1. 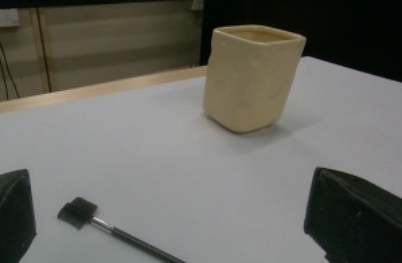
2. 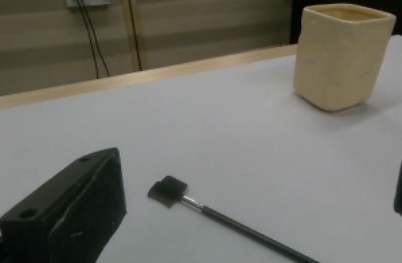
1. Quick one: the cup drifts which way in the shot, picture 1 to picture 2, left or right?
Right.
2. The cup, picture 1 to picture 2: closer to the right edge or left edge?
Right edge.
